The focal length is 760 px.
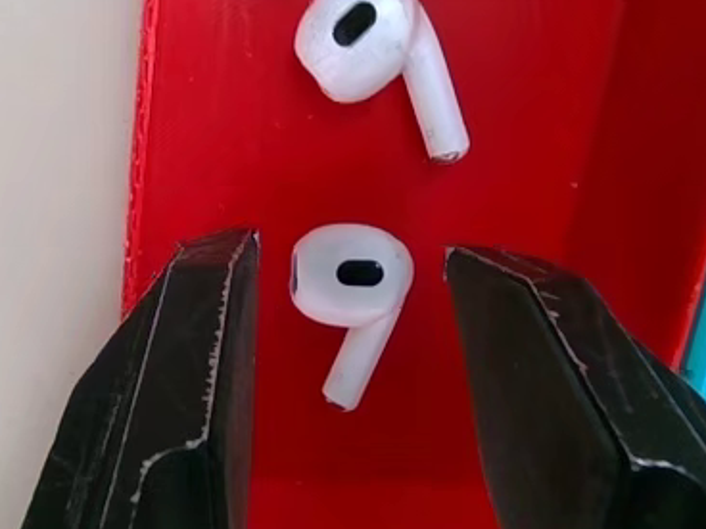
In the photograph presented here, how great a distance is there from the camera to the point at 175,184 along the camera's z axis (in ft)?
0.36

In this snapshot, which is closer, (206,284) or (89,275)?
(206,284)

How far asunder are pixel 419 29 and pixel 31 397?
0.273 feet

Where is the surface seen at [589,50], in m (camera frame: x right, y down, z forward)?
(0.036, -0.033, 0.117)

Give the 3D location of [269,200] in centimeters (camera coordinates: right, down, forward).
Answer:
(-1.3, -1.0, 11.5)

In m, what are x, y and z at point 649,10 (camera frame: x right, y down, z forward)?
(0.043, -0.037, 0.111)

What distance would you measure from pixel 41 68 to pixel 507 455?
8.1cm

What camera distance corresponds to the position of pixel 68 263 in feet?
0.38

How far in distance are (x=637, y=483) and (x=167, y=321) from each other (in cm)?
4.3

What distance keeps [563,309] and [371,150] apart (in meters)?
0.05

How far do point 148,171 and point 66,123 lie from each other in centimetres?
1.4

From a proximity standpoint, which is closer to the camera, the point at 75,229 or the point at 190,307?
the point at 190,307

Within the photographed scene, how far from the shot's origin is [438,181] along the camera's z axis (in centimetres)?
11.9

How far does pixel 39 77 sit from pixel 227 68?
27 millimetres

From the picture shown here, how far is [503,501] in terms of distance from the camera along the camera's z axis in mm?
85

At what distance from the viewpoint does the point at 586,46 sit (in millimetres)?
117

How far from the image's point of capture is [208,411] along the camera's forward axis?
0.207 ft

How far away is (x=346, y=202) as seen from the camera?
0.384 feet

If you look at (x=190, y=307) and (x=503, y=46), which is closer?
(x=190, y=307)

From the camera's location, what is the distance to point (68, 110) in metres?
0.11

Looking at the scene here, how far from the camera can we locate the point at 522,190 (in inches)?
4.82
